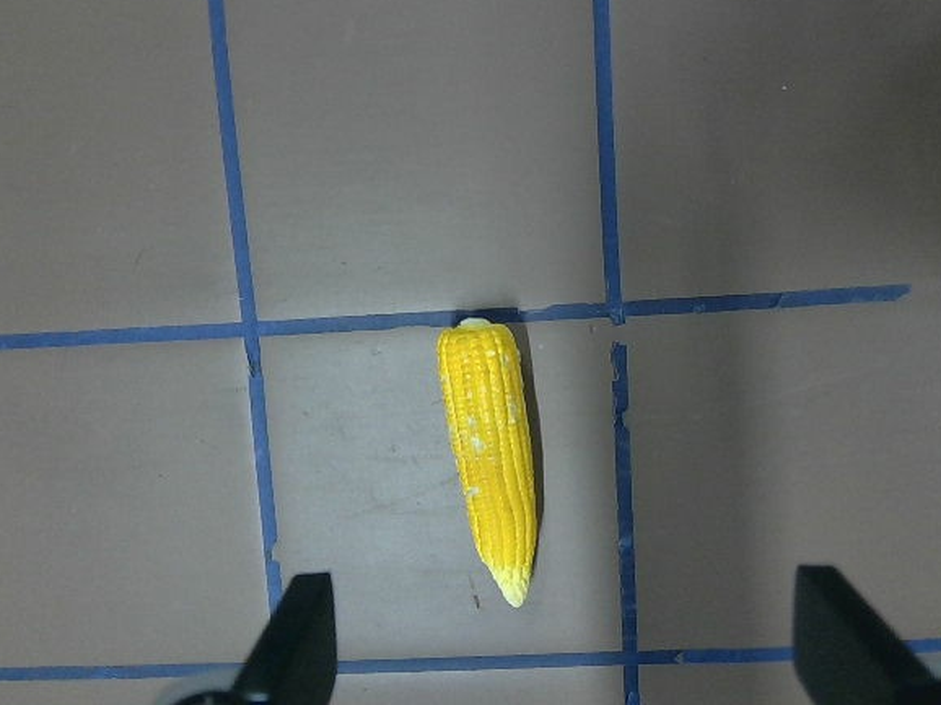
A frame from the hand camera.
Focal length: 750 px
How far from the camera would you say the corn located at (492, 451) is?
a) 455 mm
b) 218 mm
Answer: a)
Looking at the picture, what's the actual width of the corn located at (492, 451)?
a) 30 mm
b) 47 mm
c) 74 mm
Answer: b)
